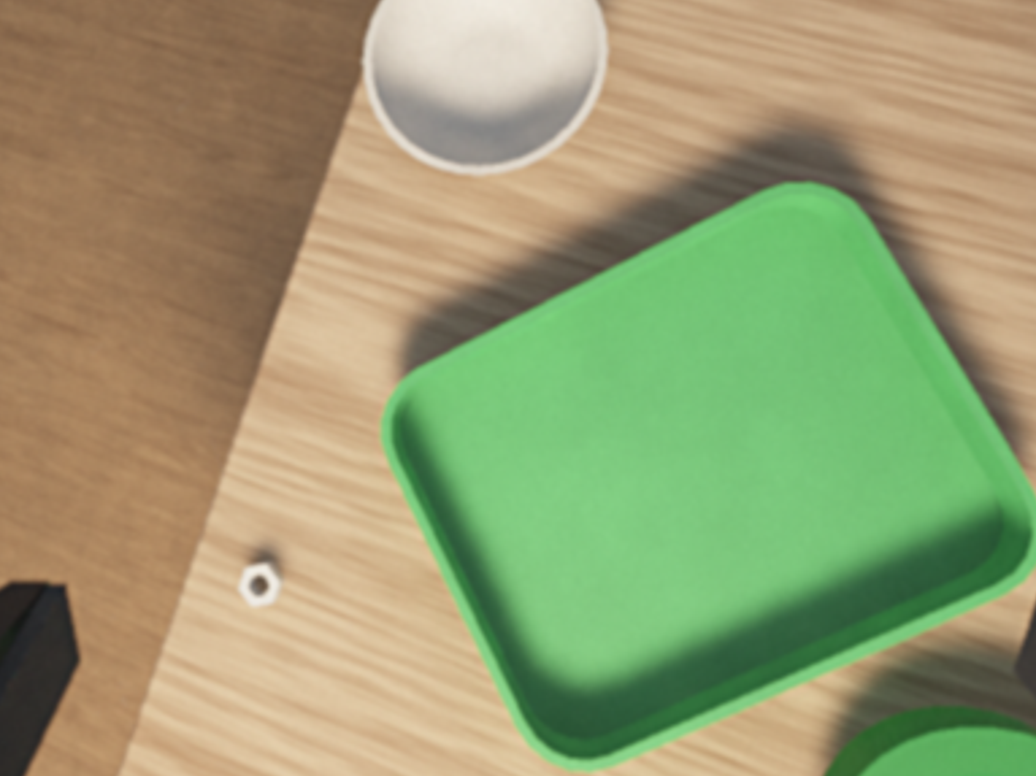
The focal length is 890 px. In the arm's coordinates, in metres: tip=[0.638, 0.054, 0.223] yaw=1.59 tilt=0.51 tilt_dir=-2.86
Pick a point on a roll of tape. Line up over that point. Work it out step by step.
Roll of tape: pixel (977, 753)
Spot straight below the gripper: (556, 446)
Error right in the picture ≈ 0.145 m
Error up in the picture ≈ -0.106 m
Picture right, in the arm's axes = (cos(yaw), sin(yaw)) = (cos(1.59), sin(1.59)) = (-0.019, 1.000)
Picture up, in the arm's axes = (-sin(yaw), cos(yaw)) = (-1.000, -0.019)
Move = error right × picture right + error up × picture up = 0.145 × (-0.019, 1.000) + (-0.106) × (-1.000, -0.019) = (0.103, 0.147) m
New position = tip + move = (0.638, 0.054) + (0.103, 0.147) = (0.741, 0.201) m
Distance to move = √(0.103² + 0.147²) = 0.179 m
Lined up to begin with (within 0.02 m)? 0.179 ≥ 0.02, so no
